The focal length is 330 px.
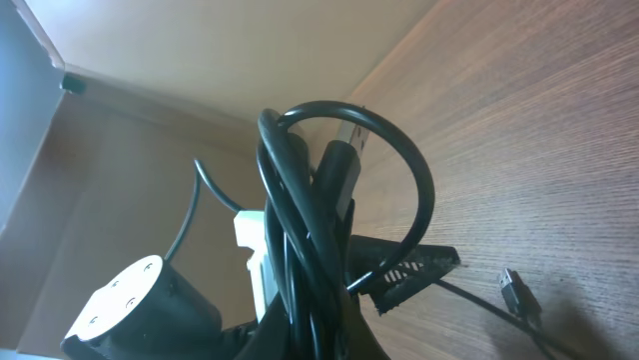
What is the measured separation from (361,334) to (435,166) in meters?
0.335

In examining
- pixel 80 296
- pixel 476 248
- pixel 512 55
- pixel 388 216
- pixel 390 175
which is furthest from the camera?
pixel 80 296

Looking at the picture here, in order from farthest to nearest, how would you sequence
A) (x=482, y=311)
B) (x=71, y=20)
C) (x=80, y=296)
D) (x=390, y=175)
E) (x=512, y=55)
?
(x=80, y=296), (x=71, y=20), (x=390, y=175), (x=512, y=55), (x=482, y=311)

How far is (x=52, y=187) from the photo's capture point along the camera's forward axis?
0.900 meters

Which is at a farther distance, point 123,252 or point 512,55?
point 123,252

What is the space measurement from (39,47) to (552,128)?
3.967 feet

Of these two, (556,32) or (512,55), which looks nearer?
(556,32)

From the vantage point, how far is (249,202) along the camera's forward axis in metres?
1.014

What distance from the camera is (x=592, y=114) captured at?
21.7 centimetres

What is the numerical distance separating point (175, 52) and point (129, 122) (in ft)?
1.062

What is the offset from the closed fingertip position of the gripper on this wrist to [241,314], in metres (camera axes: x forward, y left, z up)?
(0.847, 0.219, -0.359)

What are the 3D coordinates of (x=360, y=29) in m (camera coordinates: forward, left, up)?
(0.589, -0.081, 0.273)

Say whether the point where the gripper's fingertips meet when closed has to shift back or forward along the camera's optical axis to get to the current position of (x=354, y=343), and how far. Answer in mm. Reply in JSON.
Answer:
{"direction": "back", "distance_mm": 35}

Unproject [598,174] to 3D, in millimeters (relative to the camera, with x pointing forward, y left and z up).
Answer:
(203, -179, 3)

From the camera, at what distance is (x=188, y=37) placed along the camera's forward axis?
72.5 cm

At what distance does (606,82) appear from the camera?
0.215 metres

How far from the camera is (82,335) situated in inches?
6.88

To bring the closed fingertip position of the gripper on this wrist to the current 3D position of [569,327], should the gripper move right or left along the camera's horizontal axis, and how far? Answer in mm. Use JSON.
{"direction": "right", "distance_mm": 154}

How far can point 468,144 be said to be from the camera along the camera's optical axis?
32.7cm

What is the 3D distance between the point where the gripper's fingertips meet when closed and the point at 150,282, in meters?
0.129

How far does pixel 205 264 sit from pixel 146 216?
220mm

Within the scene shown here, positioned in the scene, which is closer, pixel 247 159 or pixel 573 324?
pixel 573 324

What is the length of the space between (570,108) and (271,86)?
0.704 m

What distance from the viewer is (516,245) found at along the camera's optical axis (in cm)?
24.3

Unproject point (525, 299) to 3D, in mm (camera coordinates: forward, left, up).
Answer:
(225, -147, -84)

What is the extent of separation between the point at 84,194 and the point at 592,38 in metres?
1.105

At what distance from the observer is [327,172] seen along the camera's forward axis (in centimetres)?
9.3
